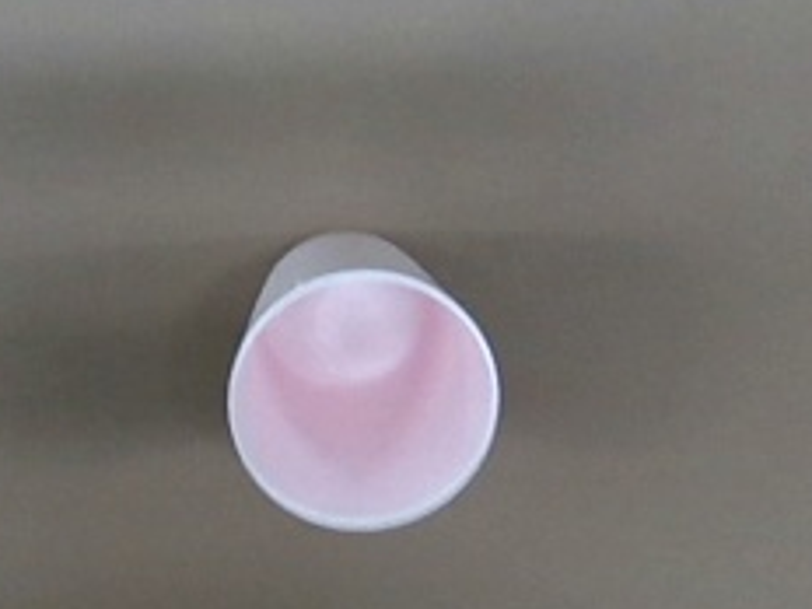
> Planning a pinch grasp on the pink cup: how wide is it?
around 8.0 centimetres
